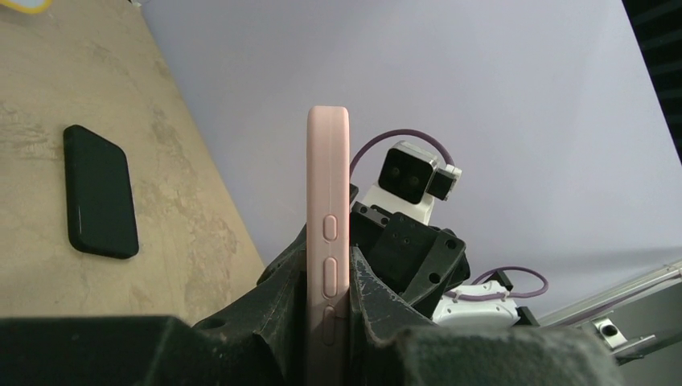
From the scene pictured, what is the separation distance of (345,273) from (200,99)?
0.769 metres

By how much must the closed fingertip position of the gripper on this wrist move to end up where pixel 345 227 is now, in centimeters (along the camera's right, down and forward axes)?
(0.8, -1.6, -5.2)

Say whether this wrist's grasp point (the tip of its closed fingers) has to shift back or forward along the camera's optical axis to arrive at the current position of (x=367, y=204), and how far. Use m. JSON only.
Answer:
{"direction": "forward", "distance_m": 0.150}

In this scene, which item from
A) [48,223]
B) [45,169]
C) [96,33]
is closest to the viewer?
[48,223]

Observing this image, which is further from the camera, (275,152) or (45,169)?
(275,152)

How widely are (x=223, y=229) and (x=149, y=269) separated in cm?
23.9

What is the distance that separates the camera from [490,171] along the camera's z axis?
75.8 centimetres

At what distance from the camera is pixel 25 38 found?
0.377 metres

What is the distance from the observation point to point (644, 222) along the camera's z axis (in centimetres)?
75.9

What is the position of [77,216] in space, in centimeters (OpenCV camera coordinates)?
(-25.8, 1.9, 32.8)

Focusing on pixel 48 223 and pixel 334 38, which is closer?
pixel 48 223

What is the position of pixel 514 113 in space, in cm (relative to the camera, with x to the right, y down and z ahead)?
(36.3, -17.8, 74.1)

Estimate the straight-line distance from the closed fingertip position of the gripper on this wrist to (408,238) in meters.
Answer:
0.130

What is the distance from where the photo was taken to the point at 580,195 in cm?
75.7

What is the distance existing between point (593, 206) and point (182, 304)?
829 millimetres

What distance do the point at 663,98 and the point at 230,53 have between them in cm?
250.0

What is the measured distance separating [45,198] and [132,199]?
98 mm

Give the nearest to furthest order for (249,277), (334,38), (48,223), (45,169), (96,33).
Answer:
(48,223) → (45,169) → (96,33) → (249,277) → (334,38)

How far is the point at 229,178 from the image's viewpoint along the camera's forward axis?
0.772 m

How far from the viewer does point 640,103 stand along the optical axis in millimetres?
729

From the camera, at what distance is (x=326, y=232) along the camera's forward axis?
9.5cm

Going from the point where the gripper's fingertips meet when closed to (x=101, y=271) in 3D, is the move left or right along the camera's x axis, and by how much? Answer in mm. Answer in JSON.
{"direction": "left", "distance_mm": 235}

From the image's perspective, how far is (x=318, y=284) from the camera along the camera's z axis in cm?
9.5

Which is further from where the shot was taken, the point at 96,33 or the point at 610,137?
the point at 610,137

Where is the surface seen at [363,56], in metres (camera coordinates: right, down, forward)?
(0.036, -0.299, 0.738)

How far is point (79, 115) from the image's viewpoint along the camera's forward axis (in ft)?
1.326

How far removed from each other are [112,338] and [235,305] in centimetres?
5.4
